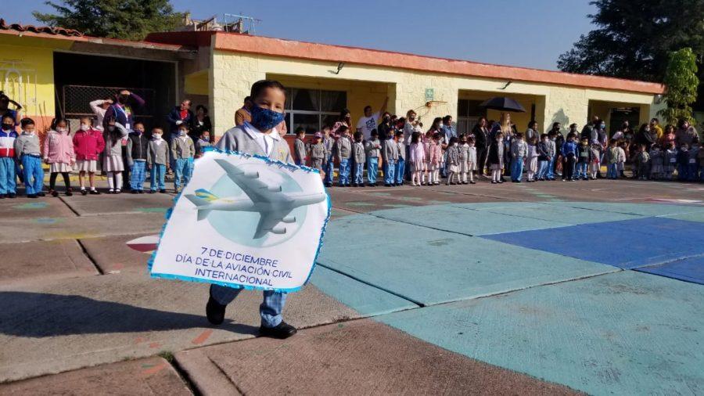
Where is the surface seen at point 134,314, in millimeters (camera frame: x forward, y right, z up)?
(4051, -1570, -837)

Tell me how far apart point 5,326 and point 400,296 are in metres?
2.85

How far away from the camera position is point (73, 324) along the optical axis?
12.5 ft

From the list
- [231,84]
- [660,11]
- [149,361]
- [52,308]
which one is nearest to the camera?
[149,361]

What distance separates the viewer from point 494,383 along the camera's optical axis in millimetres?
3100

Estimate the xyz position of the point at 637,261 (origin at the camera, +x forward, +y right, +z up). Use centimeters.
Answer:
(596, 303, -68)

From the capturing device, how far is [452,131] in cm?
1723

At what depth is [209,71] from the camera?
1420 cm

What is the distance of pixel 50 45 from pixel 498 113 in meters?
16.7

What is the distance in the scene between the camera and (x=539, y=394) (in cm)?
300

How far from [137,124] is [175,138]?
814mm

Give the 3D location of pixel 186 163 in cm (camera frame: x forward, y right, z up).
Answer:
(1223, -360, 76)

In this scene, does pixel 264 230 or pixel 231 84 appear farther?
pixel 231 84

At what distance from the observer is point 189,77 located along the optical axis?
52.2ft

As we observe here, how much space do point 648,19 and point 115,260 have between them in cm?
3855

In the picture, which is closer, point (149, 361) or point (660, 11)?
point (149, 361)

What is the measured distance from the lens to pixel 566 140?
1830cm

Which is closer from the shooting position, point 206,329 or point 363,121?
point 206,329

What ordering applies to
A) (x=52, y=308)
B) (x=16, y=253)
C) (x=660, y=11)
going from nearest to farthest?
(x=52, y=308) → (x=16, y=253) → (x=660, y=11)

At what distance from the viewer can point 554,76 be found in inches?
812

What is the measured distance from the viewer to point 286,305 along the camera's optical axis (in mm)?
4355

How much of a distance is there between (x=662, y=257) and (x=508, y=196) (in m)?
6.21

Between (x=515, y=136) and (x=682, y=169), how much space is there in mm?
6298
